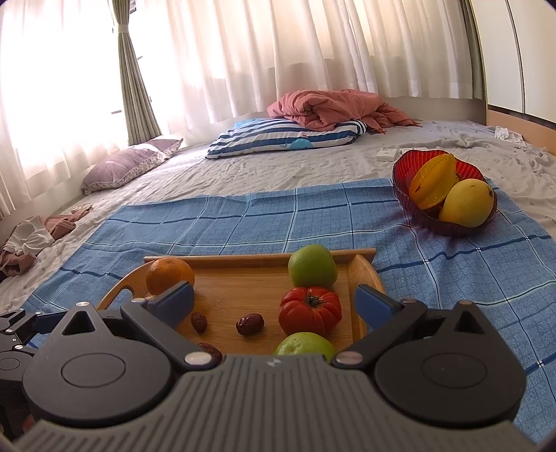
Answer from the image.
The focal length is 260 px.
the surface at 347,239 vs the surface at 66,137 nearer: The surface at 347,239.
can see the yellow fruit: Yes.
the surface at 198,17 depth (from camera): 1222 mm.
